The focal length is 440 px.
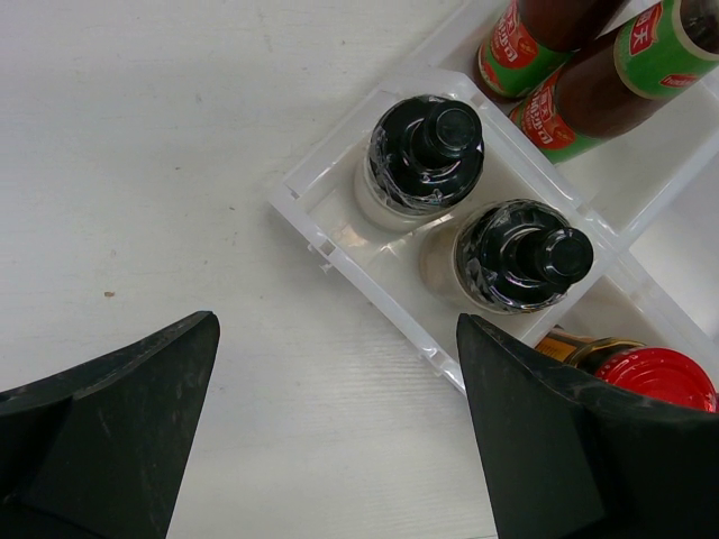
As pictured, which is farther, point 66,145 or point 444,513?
point 444,513

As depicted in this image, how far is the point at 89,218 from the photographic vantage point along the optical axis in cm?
30.8

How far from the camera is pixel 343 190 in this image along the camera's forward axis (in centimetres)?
32.3

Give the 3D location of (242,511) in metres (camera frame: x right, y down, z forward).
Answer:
(-0.080, 0.175, 0.323)

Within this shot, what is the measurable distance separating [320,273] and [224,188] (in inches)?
3.64

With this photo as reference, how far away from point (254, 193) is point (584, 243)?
0.720 feet

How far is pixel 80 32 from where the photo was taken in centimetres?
30.4

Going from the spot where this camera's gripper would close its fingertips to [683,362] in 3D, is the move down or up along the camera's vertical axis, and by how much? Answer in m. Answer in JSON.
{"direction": "down", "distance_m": 0.025}

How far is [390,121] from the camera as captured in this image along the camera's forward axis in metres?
0.213

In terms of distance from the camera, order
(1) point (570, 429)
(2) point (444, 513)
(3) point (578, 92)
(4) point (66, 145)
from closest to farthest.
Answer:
(1) point (570, 429)
(3) point (578, 92)
(4) point (66, 145)
(2) point (444, 513)

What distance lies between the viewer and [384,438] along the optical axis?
33.2cm

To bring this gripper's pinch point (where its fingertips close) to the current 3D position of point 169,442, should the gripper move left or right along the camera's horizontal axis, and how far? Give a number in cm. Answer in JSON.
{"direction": "left", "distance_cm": 4.2}

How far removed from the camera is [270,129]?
0.319 meters

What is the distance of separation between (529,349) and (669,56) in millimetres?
162

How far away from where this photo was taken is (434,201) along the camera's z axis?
216mm

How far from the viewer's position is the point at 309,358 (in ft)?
1.065

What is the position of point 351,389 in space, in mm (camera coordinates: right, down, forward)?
(0, 86, 328)

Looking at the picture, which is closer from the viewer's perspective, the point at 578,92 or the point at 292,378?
the point at 578,92

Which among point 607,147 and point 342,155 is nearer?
point 342,155

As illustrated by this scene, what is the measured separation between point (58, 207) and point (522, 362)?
32.6 centimetres

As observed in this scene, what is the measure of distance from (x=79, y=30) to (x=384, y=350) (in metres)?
0.314

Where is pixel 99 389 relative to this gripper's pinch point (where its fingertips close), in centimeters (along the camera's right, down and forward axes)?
(-4.3, 0.5, -6.5)

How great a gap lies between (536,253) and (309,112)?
7.95 inches

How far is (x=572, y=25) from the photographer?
230 millimetres

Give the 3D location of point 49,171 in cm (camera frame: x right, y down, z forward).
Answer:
(-21.0, -7.2, 30.4)

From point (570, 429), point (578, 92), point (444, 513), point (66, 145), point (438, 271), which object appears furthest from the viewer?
point (444, 513)

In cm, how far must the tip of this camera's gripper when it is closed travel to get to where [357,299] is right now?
17.8
